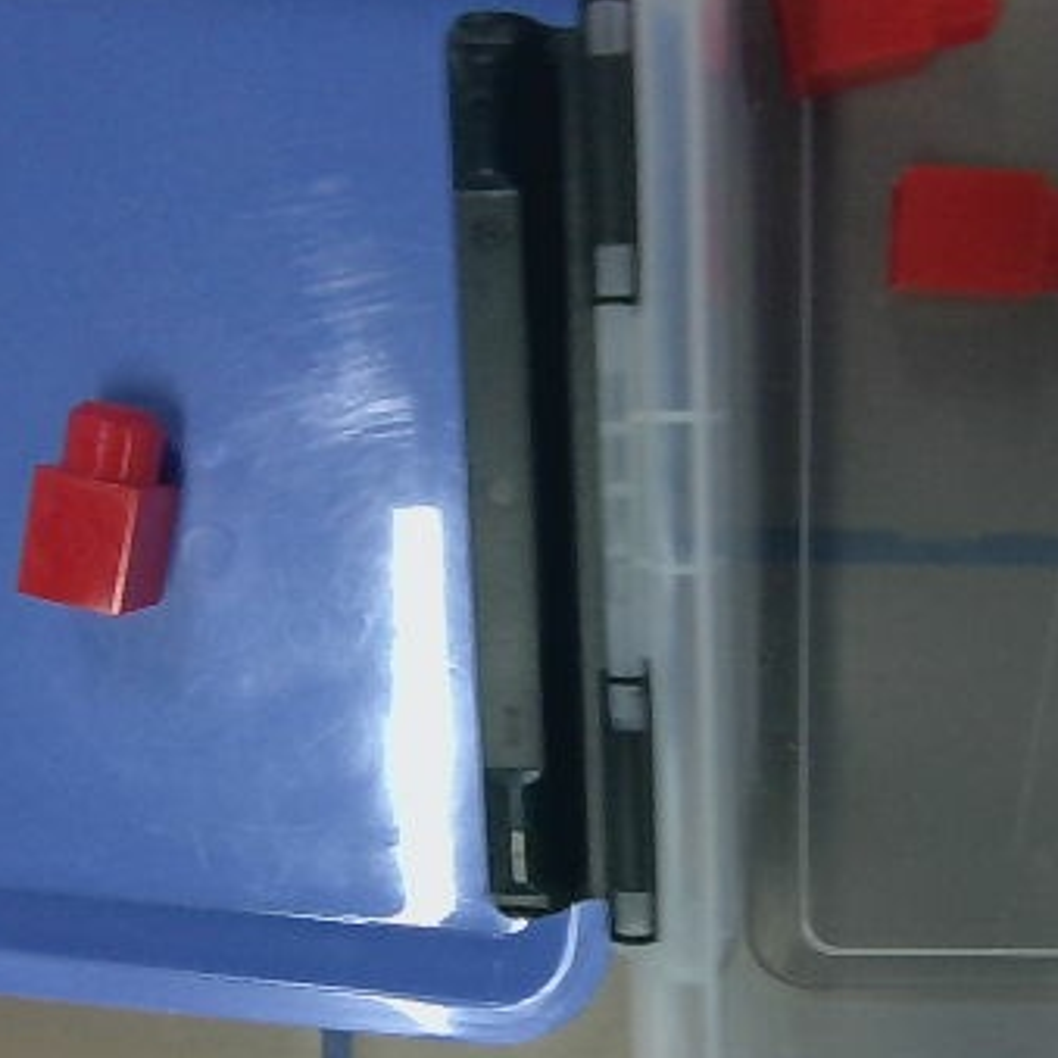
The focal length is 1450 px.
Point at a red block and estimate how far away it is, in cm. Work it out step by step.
Pixel: (101, 507)
Opposite edges: (88, 608), (117, 407)
Size in pixels = √((117 − 88)² + (608 − 407)²) = 203 px
Actual size ≈ 5.8 cm
Depth = focal length × actual size ÷ size in pixels = 1450 × 5.8 ÷ 203 = 41.4 cm
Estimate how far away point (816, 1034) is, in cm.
46.4
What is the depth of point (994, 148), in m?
0.409
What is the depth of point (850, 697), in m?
0.442
